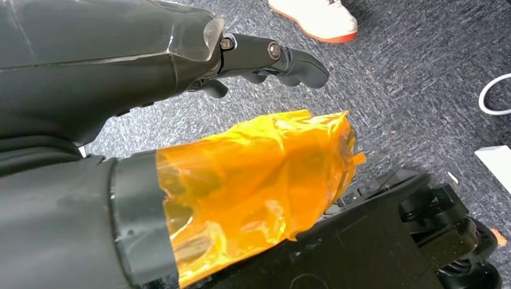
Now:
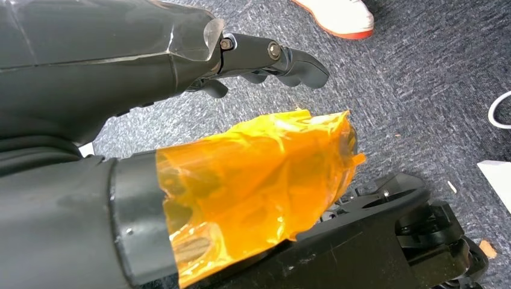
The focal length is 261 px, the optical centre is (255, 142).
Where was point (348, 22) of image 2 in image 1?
[333, 26]
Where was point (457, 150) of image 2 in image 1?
[453, 141]
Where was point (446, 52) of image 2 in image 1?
[430, 47]
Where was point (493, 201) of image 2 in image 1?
[495, 188]
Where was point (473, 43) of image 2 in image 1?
[455, 35]
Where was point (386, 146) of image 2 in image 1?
[383, 144]
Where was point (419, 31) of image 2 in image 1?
[401, 30]
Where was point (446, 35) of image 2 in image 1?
[428, 31]
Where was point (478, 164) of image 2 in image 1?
[475, 152]
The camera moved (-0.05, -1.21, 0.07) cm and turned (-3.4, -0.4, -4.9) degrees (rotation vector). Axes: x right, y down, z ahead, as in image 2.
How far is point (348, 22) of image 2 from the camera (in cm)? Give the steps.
In image 1: (333, 26)
Lens distortion: small
With the camera's turn undone = (333, 26) rotated by (3.4, 0.4, 4.9) degrees = (348, 14)
Parallax in y = 14 - 22 = -8 px, too small to triangulate
Depth by eye ~ 45.5 cm
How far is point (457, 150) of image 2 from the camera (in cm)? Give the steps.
In image 1: (453, 141)
Lens distortion: small
With the camera's turn undone = (453, 141) rotated by (3.4, 0.4, 4.9) degrees = (456, 143)
Parallax in y = 143 - 150 = -7 px, too small to triangulate
Depth by eye ~ 39.9 cm
